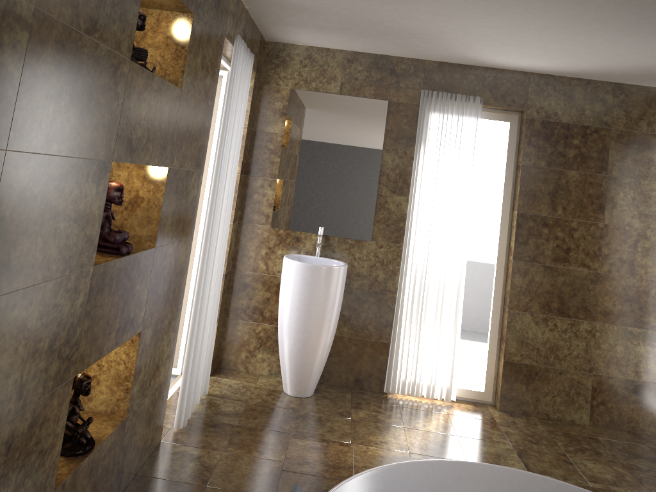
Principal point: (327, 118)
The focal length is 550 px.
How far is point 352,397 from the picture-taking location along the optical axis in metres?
3.87

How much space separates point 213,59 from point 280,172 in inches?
58.2

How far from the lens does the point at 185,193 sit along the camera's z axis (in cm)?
278

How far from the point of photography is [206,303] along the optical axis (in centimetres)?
328

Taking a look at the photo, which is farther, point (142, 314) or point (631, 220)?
point (631, 220)

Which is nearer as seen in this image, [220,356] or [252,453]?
[252,453]

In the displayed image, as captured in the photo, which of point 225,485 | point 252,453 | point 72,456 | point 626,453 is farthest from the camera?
point 626,453

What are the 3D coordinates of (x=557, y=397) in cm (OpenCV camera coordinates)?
(164, 200, 397)

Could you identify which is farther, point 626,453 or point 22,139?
point 626,453

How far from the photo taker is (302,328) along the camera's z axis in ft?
12.1

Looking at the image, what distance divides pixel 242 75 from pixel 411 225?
1692 mm

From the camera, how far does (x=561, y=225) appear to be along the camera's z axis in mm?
4111

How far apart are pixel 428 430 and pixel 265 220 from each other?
178 cm

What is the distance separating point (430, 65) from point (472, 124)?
55 cm

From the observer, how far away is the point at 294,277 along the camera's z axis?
3.75 metres

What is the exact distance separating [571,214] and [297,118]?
2176mm

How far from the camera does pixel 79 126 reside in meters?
1.65

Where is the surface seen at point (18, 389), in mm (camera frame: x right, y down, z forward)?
(-840, 735, 1501)

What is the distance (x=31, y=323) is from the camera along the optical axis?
152 centimetres

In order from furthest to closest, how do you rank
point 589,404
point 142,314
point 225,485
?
point 589,404, point 225,485, point 142,314

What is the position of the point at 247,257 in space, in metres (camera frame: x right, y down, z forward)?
(-0.61, 1.05, 4.18)

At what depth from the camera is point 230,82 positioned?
129 inches

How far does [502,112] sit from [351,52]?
128 centimetres
